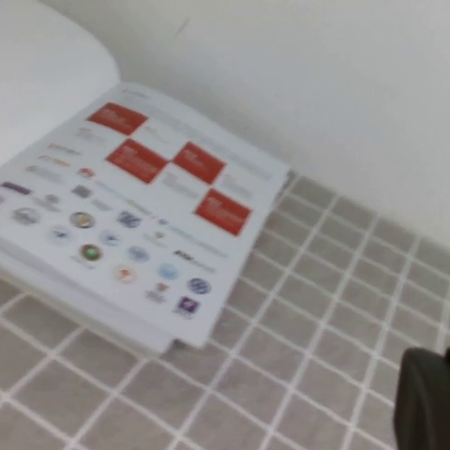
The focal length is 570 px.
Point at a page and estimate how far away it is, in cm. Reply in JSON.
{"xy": [138, 199], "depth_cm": 48.0}
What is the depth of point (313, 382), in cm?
42.0
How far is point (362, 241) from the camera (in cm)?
58.2
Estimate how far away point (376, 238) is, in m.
0.59
